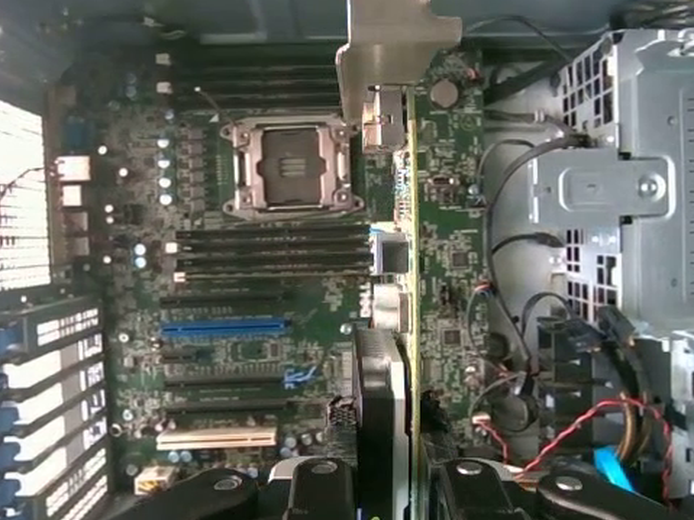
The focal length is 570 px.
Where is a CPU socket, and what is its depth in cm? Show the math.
Location: (293, 157)
Opposite edges: (235, 169), (349, 165)
Span in the image = √((349 - 235)² + (169 - 165)²) = 114 px
Real span ≈ 8.3 cm
Depth = focal length × real span / span in the image = 570 × 8.3 / 114 = 41.5 cm
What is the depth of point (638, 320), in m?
0.35
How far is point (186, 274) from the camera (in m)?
0.40
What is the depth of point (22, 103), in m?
0.35
